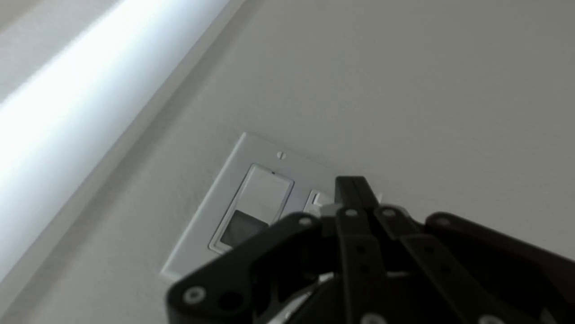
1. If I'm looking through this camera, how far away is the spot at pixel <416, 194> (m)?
Estimated at 0.252 meters.
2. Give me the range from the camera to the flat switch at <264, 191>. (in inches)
9.0 inches from the camera.
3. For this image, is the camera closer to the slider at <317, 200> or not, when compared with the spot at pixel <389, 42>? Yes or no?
yes
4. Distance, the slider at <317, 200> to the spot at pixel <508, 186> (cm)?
It comes to 16.0 centimeters.
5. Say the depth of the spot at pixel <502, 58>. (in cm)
33.2 centimeters from the camera.
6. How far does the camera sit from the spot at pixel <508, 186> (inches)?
Maybe 10.5 inches.
